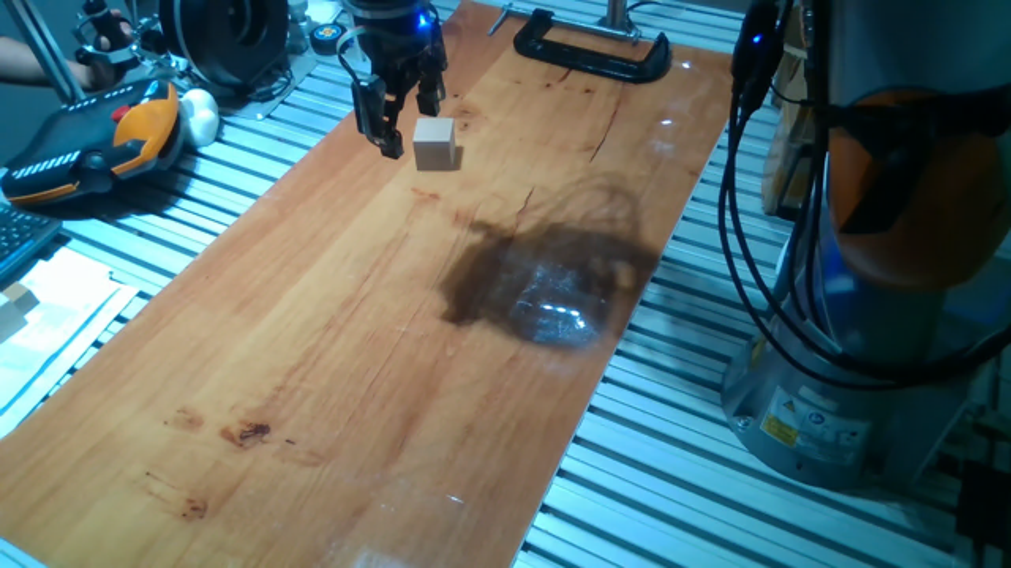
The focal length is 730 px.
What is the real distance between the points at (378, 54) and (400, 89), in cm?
4.5
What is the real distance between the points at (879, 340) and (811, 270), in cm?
8.7
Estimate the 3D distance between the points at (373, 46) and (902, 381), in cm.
59.3
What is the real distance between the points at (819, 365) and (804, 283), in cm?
7.9
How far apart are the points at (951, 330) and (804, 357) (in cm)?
12.8
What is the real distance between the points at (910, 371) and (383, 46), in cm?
58.3
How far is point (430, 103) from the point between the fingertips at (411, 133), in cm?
4.6
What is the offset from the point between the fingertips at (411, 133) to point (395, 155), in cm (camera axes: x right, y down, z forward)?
-1.3, 3.2, -3.5
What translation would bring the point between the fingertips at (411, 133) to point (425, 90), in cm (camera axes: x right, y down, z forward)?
1.6, -5.0, 0.3
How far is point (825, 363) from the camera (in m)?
0.67
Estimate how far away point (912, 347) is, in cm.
64.8
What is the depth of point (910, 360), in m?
0.65
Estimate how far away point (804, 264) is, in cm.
70.0
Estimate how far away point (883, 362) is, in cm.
65.0
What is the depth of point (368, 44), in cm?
72.7
